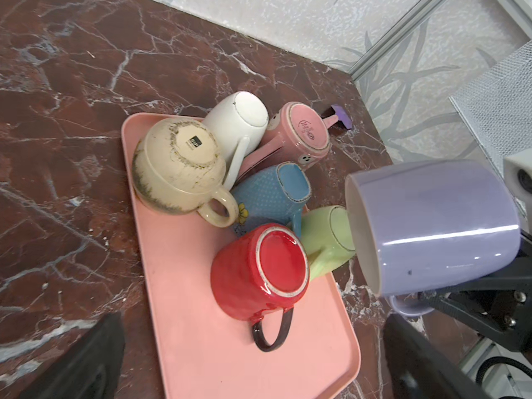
### In the image, should the speckled cream stoneware mug at (x=178, y=160) move up or down to reach the red mug at (x=259, y=270)?
(A) down
(B) up
A

### How must the speckled cream stoneware mug at (x=178, y=160) translate in the camera frame (left/right, up/down, forward/back) to arrive where the pink plastic tray at (x=225, y=382) is?
(A) right by 1.8 inches, down by 8.6 inches, forward by 0.7 inches
(B) left by 1.8 inches, up by 8.6 inches, forward by 0.7 inches
(C) right by 1.8 inches, up by 8.6 inches, forward by 0.7 inches
(D) left by 1.8 inches, down by 8.6 inches, forward by 0.7 inches
A

### Which direction, right or left, gets the speckled cream stoneware mug at (x=178, y=160) over to the red mug at (x=259, y=270)?
(A) left
(B) right
B

### Does the gripper undershoot the red mug at (x=259, y=270) with its fingertips when it advances 10 inches in its pointing direction?
(A) Yes
(B) No
B

